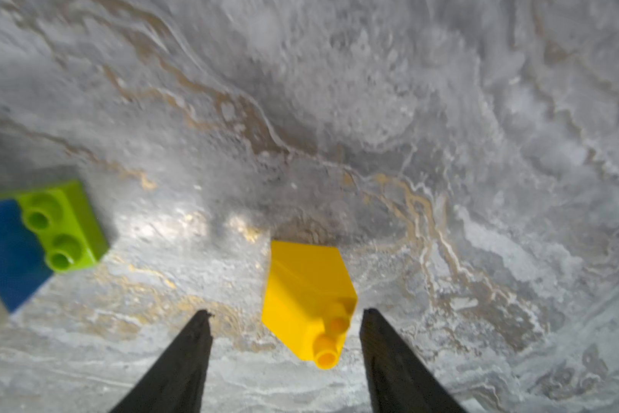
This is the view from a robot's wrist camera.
Input: Check whether the tipped yellow brick at (306,292) measures more than 8.3 cm from side to side. Yes or no?
Output: No.
Input: Please report the distance between the lens and the tipped yellow brick at (306,292).
Output: 9.3 cm.
